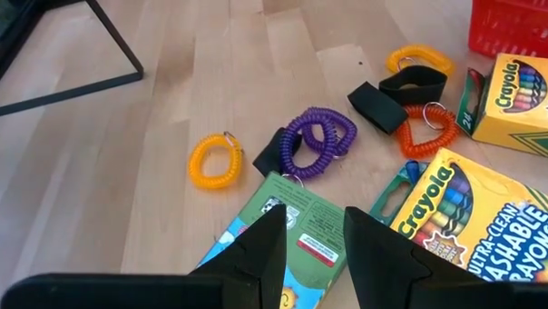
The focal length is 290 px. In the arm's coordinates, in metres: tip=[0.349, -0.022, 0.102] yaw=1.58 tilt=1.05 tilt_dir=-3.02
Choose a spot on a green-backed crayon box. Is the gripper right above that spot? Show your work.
Green-backed crayon box: at (297, 241)
Where the gripper would land: (328, 282)
Offset right in the picture ≈ -0.016 m
Offset up in the picture ≈ 0.024 m
Picture right, in the arm's axes = (cos(yaw), sin(yaw)) = (cos(1.58), sin(1.58)) = (-0.009, 1.000)
Picture up, in the arm's axes = (-sin(yaw), cos(yaw)) = (-1.000, -0.009)
Move = offset right × picture right + offset up × picture up = -0.016 × (-0.009, 1.000) + 0.024 × (-1.000, -0.009) = (-0.024, -0.016) m
New position = tip + move = (0.349, -0.022) + (-0.024, -0.016) = (0.325, -0.038) m
Length of the move = √((-0.024)² + (-0.016)²) = 0.029 m
Lined up (within 0.02 m)? 0.029 ≥ 0.02, so no
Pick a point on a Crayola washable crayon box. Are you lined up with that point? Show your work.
Crayola washable crayon box: at (484, 226)
Where the gripper would land: (328, 282)
Offset right in the picture ≈ 0.089 m
Offset up in the picture ≈ 0.023 m
Picture right, in the arm's axes = (cos(yaw), sin(yaw)) = (cos(1.58), sin(1.58)) = (-0.009, 1.000)
Picture up, in the arm's axes = (-sin(yaw), cos(yaw)) = (-1.000, -0.009)
Move = offset right × picture right + offset up × picture up = 0.089 × (-0.009, 1.000) + 0.023 × (-1.000, -0.009) = (-0.024, 0.089) m
New position = tip + move = (0.349, -0.022) + (-0.024, 0.089) = (0.325, 0.067) m
Length of the move = √((-0.024)² + 0.089²) = 0.092 m
Lined up (within 0.02 m)? 0.092 ≥ 0.02, so no
